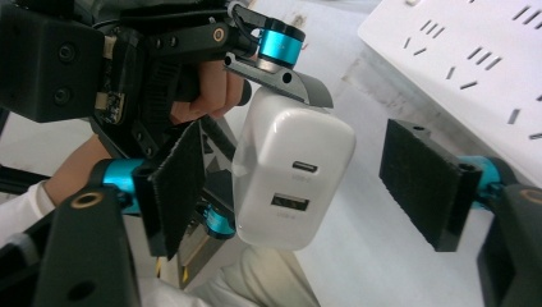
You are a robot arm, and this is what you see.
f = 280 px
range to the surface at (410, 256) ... 16.8 cm
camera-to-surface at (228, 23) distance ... 11.5 cm
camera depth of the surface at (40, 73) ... 11.3 cm
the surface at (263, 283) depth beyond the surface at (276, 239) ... 31.1 cm
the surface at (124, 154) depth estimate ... 14.3 cm
